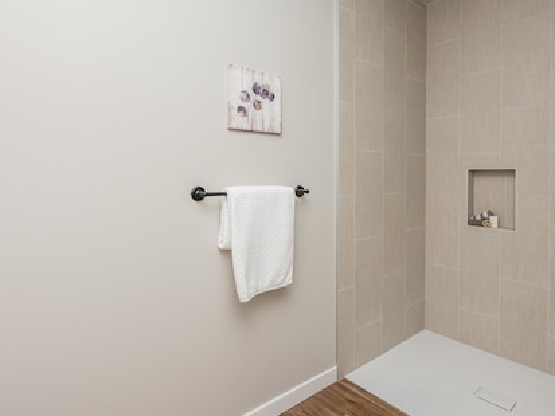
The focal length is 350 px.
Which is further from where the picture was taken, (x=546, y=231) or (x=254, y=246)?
(x=546, y=231)

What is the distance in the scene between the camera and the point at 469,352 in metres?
2.13

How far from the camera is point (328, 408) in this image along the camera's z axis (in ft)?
5.60

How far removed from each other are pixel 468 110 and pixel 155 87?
6.03 feet

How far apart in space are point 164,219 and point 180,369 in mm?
561

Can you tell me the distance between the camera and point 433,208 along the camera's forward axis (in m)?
2.30

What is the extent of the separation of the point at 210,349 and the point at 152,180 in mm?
695

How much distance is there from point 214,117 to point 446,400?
1715 mm

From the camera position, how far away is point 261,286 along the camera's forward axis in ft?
4.88

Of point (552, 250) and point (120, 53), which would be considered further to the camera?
point (552, 250)

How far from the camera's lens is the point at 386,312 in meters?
2.13

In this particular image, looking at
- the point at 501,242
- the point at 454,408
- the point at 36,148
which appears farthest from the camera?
the point at 501,242

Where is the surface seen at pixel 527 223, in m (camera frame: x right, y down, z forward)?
(1.43, 0.09, 1.86)

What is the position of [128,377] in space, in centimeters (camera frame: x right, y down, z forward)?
(-49, 56, 128)

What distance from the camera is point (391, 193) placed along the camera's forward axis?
2072 millimetres

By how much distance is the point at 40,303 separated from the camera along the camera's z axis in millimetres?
1116

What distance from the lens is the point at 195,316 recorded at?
1398 mm

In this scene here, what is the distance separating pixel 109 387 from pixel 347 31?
184 cm

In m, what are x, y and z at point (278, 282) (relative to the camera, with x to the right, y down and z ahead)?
(0.02, 0.31, 1.54)

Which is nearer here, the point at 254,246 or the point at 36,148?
the point at 36,148

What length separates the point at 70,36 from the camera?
1.08 metres

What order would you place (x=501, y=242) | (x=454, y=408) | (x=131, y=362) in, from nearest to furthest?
(x=131, y=362)
(x=454, y=408)
(x=501, y=242)

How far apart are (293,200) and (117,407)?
0.94 meters
